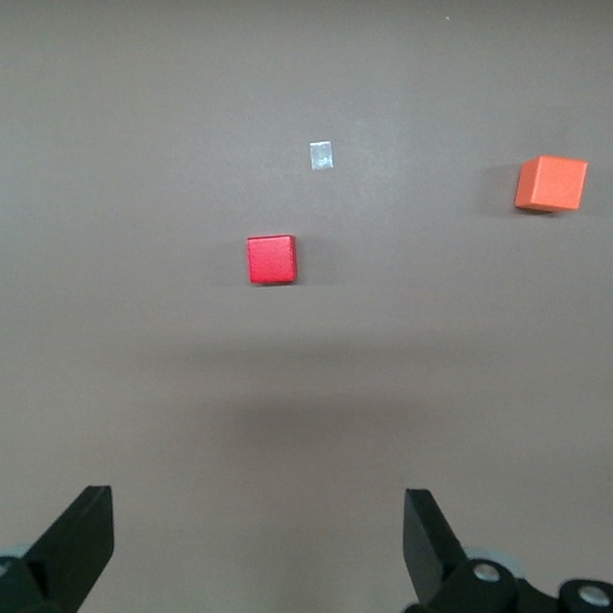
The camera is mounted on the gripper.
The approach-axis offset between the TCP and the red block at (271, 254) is 38 centimetres.
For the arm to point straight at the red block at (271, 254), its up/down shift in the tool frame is 9 centimetres up.
